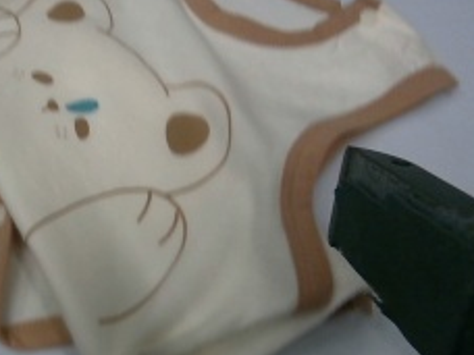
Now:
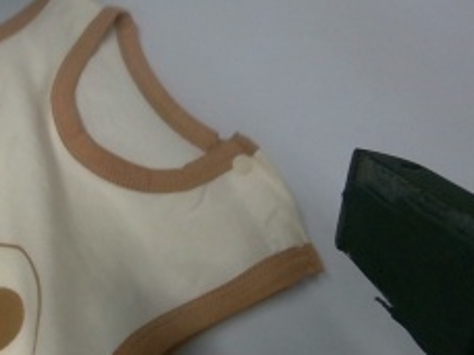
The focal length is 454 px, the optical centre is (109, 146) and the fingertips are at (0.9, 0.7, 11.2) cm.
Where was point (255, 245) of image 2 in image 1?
[393, 71]
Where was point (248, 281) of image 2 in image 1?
[393, 93]
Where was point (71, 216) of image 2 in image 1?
[226, 67]
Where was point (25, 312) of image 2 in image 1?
[210, 124]
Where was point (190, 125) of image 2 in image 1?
out of view
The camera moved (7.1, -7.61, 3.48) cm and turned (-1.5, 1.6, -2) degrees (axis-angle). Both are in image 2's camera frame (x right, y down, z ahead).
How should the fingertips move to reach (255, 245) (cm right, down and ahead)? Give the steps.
Same point in image 1: (393, 71)
Lens distortion: small
With the camera's turn undone = (393, 71) rotated by (1.5, -1.6, 2) degrees = (379, 70)
Parallax in y = 70 - 245 = -175 px
Pixels from centre = 70 - 146 = -76 px
Depth = (focal length · move down - pixels from centre · move ahead) / parallax = (454 · (-7.61) - (-76) · 3.48) / (-175) = (-3454.94 - (-264.48)) / (-175) = -3190.46 / (-175) = 18.2 cm
Right of the camera = (x - centre x) · depth / focal length = (255 - 109) · 18.2 / 454 = 5.9 cm
Down from the camera = (y - centre y) · depth / focal length = (245 - 146) · 18.2 / 454 = 4.0 cm
Offset = (right, down, depth) - fingertips = (5.9, 4.0, 18.2) - (0.9, 0.7, 11.2) = (5.0, 3.3, 7.0) cm
Would the fingertips close on that exact spot? no
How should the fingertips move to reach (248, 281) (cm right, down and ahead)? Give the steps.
Same point in image 1: (393, 93)
Lens distortion: small
With the camera's turn undone = (393, 93) rotated by (1.5, -1.6, 2) degrees = (378, 92)
Parallax in y = 92 - 281 = -189 px
Pixels from centre = 92 - 146 = -54 px
Depth = (focal length · move down - pixels from centre · move ahead) / parallax = (454 · (-7.61) - (-54) · 3.48) / (-189) = (-3454.94 - (-187.92)) / (-189) = -3267.02 / (-189) = 17.3 cm
Right of the camera = (x - centre x) · depth / focal length = (248 - 109) · 17.3 / 454 = 5.3 cm
Down from the camera = (y - centre y) · depth / focal length = (281 - 146) · 17.3 / 454 = 5.1 cm
Offset = (right, down, depth) - fingertips = (5.3, 5.1, 17.3) - (0.9, 0.7, 11.2) = (4.4, 4.4, 6.1) cm
Would the fingertips close on that exact spot? no
